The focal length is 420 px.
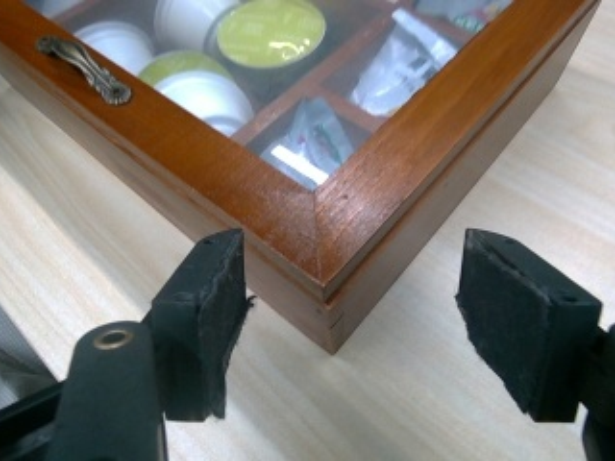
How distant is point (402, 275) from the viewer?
0.575 feet

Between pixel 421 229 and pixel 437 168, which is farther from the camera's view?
pixel 421 229

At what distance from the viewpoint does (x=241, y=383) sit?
0.158 metres

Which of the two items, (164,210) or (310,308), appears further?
(164,210)

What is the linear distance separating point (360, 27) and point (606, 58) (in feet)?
0.524

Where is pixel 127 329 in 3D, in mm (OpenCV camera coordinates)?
(-29, 16, 67)

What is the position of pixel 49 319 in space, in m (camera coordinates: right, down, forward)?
(-0.109, 0.038, 0.177)

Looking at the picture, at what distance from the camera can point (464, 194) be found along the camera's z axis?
7.34 inches

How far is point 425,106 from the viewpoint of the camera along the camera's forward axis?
14.0cm

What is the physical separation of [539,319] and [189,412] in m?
0.062

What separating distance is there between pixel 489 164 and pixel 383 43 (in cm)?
7.4

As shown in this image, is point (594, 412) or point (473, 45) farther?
point (473, 45)

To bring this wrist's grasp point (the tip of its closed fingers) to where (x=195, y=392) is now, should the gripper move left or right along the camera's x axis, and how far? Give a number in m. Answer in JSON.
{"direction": "left", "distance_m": 0.030}

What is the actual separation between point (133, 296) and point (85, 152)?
3.73 inches

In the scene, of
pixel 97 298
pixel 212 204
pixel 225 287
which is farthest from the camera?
pixel 97 298

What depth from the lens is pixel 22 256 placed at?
0.194m

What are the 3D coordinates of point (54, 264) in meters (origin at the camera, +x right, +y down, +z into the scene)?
(-0.115, 0.015, 0.191)

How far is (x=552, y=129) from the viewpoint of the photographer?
0.211 m

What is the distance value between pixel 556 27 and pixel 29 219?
247mm

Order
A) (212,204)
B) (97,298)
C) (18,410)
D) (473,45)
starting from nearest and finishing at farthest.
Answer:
(18,410)
(212,204)
(473,45)
(97,298)

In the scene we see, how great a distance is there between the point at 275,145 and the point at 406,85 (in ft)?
0.203

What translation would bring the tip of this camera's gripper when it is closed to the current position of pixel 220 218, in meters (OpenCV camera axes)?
(-0.038, -0.010, 0.017)

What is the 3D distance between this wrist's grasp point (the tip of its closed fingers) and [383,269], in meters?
0.036

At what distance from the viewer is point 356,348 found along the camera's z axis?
0.161m

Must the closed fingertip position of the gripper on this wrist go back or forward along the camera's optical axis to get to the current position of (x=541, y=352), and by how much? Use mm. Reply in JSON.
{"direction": "back", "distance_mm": 42}

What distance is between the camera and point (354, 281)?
12.5 cm

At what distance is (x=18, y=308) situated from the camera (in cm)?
18.1
